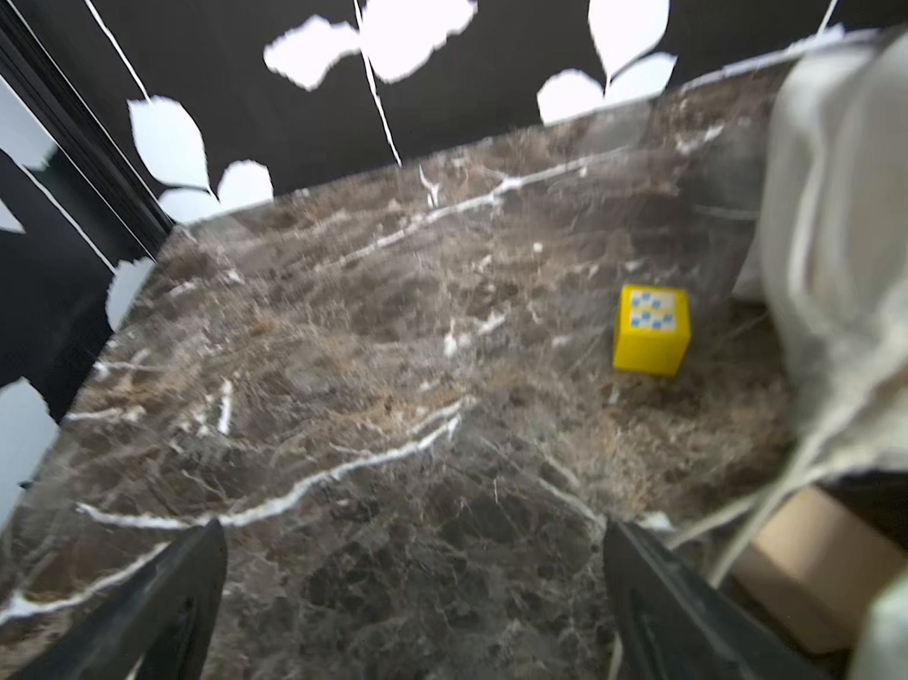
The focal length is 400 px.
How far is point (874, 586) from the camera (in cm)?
11.3
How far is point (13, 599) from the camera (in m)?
0.202
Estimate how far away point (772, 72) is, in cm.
36.0
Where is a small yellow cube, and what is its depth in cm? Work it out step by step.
Position in the image: (653, 323)
Edges: (648, 373), (658, 288)
Span in pixels = sqrt((658 - 648)**2 + (373 - 288)**2) = 86 px
Actual span ~ 4.0 cm
Distance from the camera = focal length * actual span / span in pixels = 400 * 4.0 / 86 = 18.6 cm
